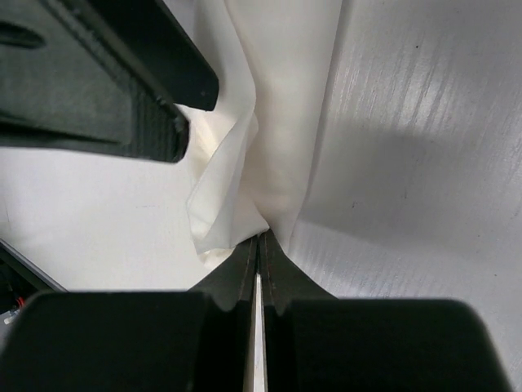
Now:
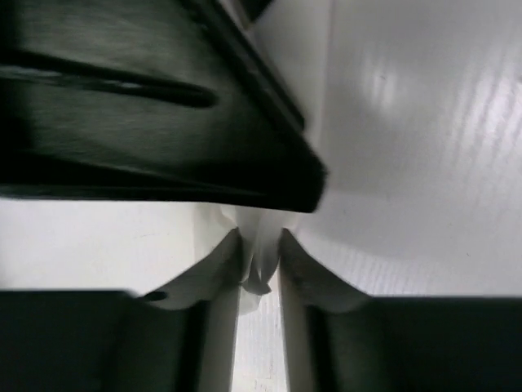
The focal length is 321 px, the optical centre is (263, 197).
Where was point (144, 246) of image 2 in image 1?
[143, 217]
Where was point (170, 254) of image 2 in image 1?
[167, 229]
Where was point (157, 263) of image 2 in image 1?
[154, 237]
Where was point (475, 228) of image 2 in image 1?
[507, 245]
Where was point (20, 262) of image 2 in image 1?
[34, 218]
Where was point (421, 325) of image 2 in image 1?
on the gripper
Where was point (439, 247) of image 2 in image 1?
[458, 261]
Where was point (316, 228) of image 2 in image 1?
[317, 220]
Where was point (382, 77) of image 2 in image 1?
[414, 45]
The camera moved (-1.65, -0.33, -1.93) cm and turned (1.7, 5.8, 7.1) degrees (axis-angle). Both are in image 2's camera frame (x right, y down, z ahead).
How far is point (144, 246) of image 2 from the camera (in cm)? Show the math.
In image 1: (143, 217)
Lens distortion: small
Without the rotation = (143, 217) rotated by (-1.7, -5.8, -7.1) degrees = (108, 245)
Disparity in x = 108 - 144 = -36 px
Pixels from centre = 108 - 263 = -155 px
Depth = (focal length * move right - pixels from centre * move ahead) / disparity = (321 * (-1.65) - (-155) * (-1.93)) / (-36) = (-529.65 - 299.15) / (-36) = -828.8 / (-36) = 23.0 cm
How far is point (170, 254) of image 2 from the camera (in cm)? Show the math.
In image 1: (167, 229)
Lens distortion: small
Without the rotation = (167, 229) rotated by (-1.7, -5.8, -7.1) degrees = (136, 254)
Disparity in x = 136 - 170 = -34 px
Pixels from centre = 136 - 263 = -127 px
Depth = (focal length * move right - pixels from centre * move ahead) / disparity = (321 * (-1.65) - (-127) * (-1.93)) / (-34) = (-529.65 - 245.11) / (-34) = -774.76 / (-34) = 22.8 cm
